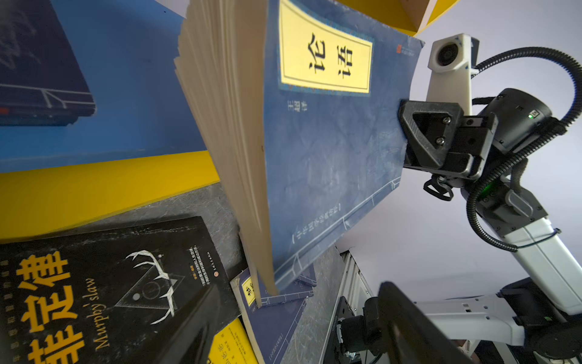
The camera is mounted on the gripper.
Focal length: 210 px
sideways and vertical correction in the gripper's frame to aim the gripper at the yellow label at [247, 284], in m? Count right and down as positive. -0.071, 0.191
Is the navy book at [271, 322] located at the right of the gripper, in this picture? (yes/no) no
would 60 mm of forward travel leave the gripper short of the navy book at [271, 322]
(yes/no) yes
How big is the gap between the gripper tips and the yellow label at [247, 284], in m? 0.256
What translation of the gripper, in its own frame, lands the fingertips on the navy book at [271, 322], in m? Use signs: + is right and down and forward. -0.034, 0.244, 0.132
